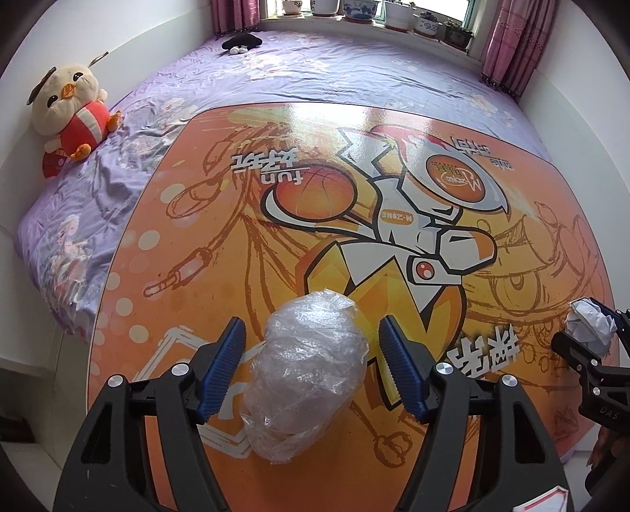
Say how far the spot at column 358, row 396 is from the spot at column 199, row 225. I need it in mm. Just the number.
146
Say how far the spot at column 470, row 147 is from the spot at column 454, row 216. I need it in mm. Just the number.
130
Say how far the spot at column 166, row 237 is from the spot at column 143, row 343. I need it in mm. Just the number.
76
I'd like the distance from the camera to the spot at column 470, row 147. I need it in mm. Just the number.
212
